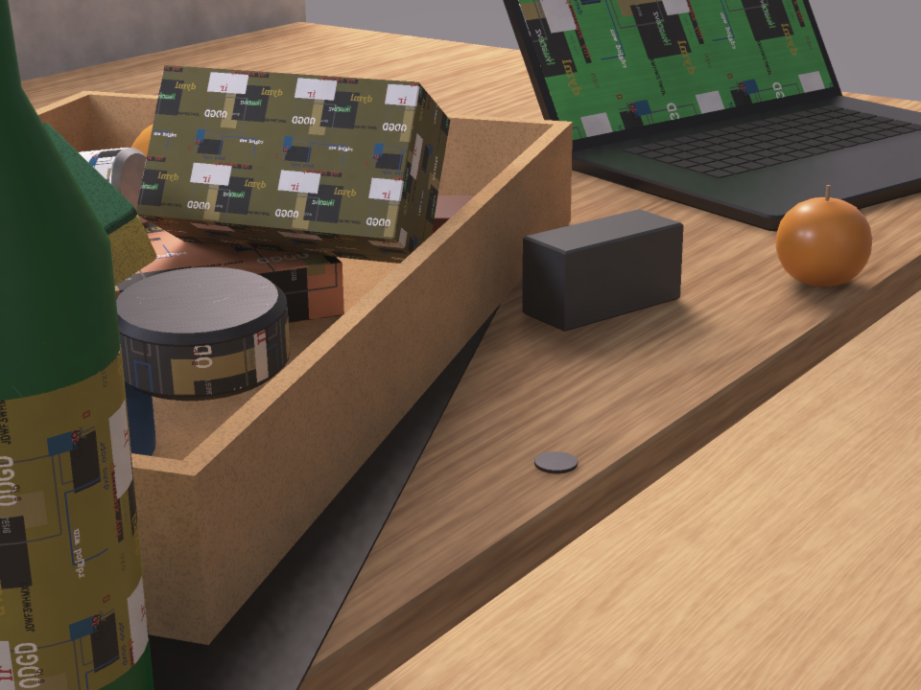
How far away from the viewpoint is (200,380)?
712 millimetres

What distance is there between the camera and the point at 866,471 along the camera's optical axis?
111.56 inches

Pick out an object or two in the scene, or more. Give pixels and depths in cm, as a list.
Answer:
- laptop [713, 104]: 139.5 cm
- block [602, 268]: 94.3 cm

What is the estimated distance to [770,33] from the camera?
4.779 ft

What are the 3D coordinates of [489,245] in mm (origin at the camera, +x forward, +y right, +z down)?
(946, 18, -61)

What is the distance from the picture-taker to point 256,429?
2.100ft

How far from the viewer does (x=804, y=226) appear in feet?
3.234

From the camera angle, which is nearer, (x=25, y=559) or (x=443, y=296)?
(x=25, y=559)

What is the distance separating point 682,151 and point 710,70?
0.146 metres

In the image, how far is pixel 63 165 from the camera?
483 millimetres

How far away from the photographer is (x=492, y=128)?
3.706 feet

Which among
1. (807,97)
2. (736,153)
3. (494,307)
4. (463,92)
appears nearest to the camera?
(494,307)

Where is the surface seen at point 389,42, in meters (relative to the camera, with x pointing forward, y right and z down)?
(1.831, -0.084, -0.358)

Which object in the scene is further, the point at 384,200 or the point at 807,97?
the point at 807,97

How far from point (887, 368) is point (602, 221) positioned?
8.067 feet

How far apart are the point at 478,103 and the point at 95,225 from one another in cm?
106.2

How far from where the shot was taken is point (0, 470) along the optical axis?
1.566 ft

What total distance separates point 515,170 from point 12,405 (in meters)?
0.569
